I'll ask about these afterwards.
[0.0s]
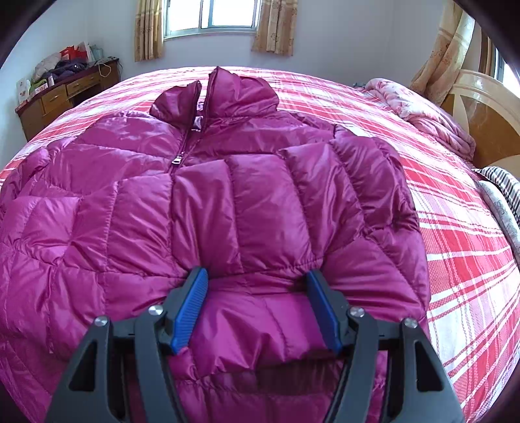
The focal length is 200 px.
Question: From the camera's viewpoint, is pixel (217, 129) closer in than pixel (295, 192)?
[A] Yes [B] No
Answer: B

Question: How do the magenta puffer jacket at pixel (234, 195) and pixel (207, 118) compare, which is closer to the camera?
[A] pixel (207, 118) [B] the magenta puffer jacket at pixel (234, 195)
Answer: B

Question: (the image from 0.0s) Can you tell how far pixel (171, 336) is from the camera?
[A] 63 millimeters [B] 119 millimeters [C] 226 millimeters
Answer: A

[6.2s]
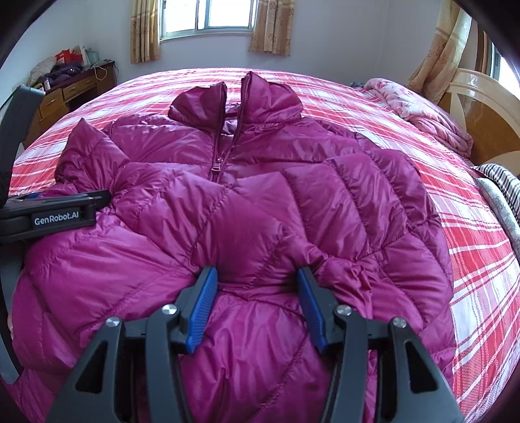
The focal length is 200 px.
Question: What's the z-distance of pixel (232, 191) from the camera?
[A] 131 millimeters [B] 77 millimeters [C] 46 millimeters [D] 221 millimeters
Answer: A

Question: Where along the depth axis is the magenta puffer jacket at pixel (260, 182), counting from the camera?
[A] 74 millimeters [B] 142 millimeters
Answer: B

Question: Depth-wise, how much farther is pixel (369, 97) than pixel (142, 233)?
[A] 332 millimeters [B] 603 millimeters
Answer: B

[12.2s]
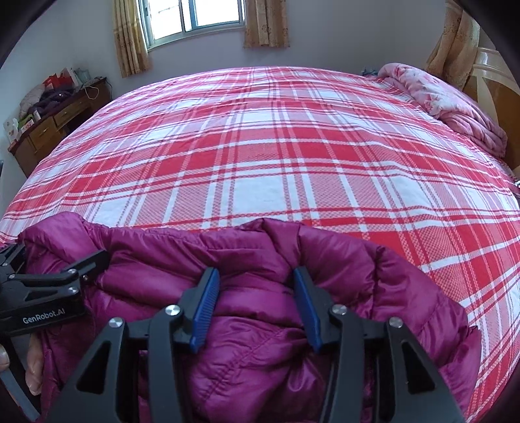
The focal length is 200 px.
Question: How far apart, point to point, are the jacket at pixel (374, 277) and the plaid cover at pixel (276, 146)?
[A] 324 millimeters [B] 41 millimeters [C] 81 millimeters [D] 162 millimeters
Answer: D

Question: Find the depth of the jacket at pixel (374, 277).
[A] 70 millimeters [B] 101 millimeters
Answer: B

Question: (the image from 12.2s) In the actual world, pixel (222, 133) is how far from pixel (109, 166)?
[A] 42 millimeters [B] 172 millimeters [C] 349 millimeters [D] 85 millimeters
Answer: B

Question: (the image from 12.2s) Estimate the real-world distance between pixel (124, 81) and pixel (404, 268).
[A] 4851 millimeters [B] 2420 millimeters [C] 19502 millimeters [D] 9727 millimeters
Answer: B

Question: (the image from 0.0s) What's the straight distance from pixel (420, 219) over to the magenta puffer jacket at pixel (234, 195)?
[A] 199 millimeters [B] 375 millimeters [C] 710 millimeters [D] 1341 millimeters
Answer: A

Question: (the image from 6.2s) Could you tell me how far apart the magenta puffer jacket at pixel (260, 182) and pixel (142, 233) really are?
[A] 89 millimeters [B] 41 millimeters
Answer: A

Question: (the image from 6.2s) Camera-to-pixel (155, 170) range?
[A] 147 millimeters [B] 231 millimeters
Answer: A

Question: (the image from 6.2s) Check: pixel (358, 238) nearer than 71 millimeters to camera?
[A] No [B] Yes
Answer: A

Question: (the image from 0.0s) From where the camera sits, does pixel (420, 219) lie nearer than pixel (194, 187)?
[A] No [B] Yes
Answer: A

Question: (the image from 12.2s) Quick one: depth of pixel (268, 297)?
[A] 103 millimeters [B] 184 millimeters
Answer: A

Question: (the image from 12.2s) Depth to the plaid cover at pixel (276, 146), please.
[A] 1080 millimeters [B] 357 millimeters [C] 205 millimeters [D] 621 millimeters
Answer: C

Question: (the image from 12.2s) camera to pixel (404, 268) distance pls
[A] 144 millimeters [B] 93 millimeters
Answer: B

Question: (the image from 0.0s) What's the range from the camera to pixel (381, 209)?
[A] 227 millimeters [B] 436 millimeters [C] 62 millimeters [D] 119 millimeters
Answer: D

